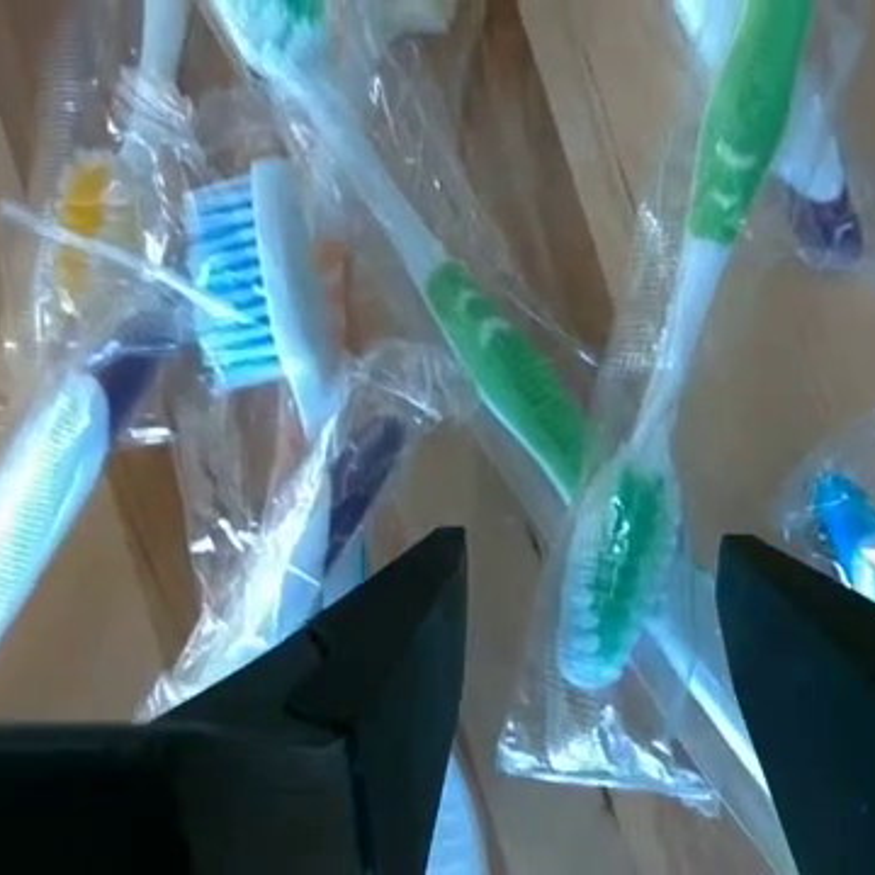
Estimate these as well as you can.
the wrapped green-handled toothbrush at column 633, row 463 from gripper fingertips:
1.7 centimeters
